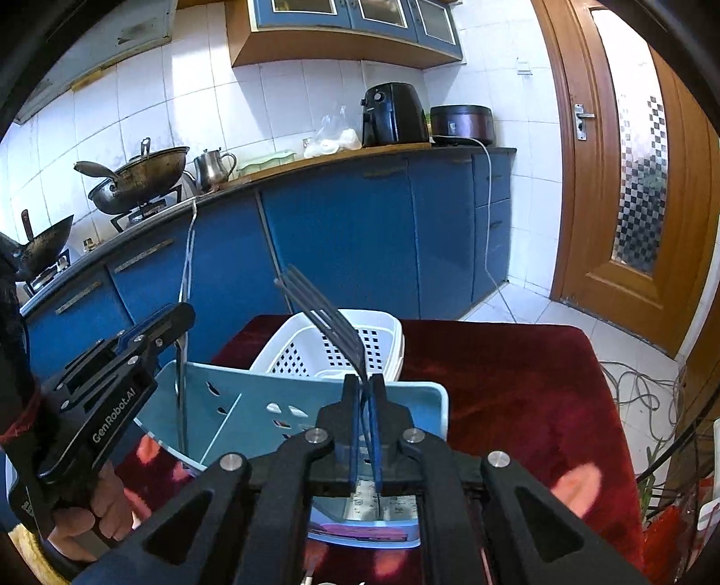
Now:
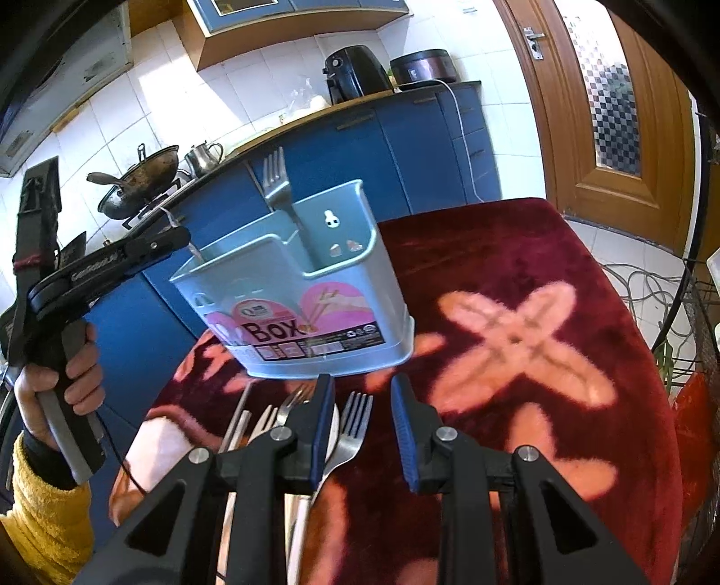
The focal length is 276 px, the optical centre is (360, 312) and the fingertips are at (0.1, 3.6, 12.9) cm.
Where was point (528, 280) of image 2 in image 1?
[561, 460]
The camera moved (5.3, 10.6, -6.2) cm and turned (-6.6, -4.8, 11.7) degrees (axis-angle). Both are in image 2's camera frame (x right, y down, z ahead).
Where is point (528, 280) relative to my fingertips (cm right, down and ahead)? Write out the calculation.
Match in image 1: (561, 460)
Lens distortion: too large to triangulate
Depth by eye ≈ 23.6 cm
Right of the camera ≈ 16.7 cm
Down from the camera ≈ -3.2 cm
Offset = (right, down, depth) − fingertips = (16.7, -3.2, 23.6) − (0.1, 3.6, 12.9) = (16.6, -6.8, 10.7) cm
Between the fingers? no
